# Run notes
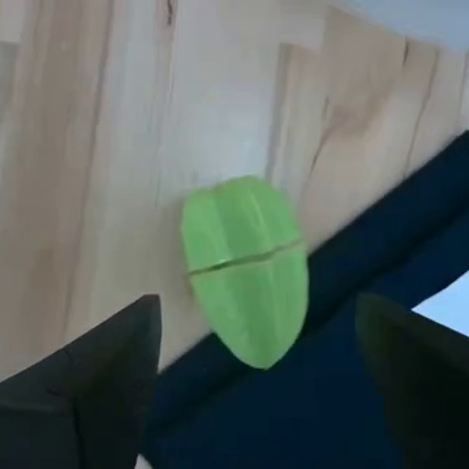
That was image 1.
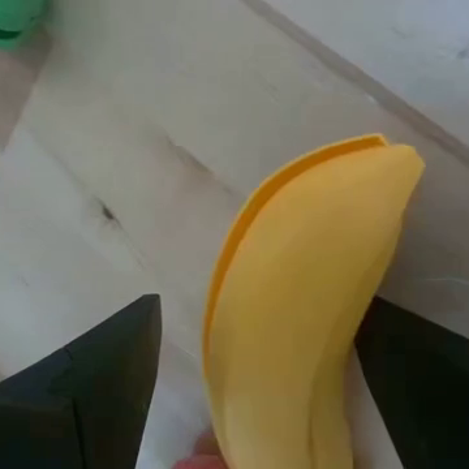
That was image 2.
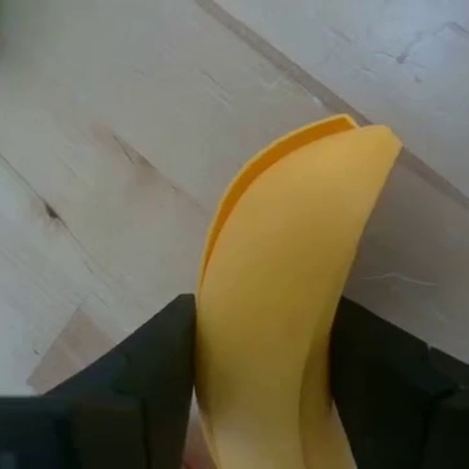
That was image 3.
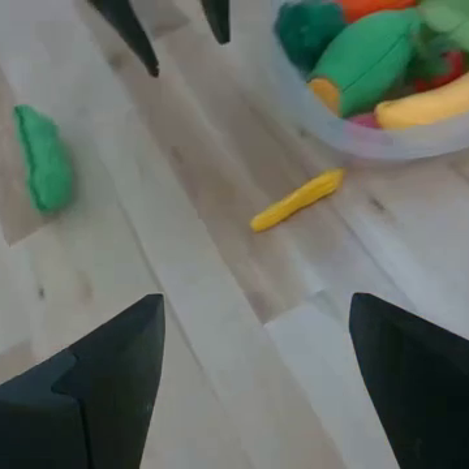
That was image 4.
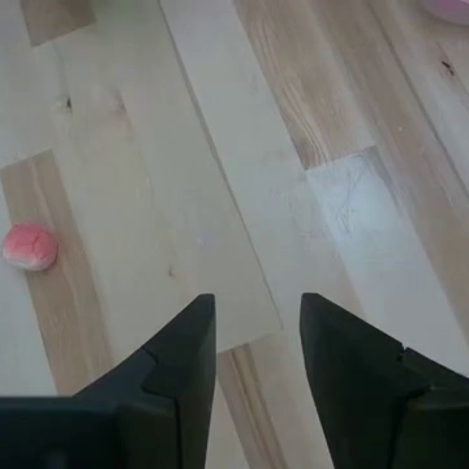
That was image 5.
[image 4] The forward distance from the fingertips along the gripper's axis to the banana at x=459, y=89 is 0.166 meters.
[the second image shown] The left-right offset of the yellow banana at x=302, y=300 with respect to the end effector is 0.007 meters right.
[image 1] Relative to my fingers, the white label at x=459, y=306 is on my right.
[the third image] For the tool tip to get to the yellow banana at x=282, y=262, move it 0.002 meters right, 0.022 meters up and 0.020 meters back.
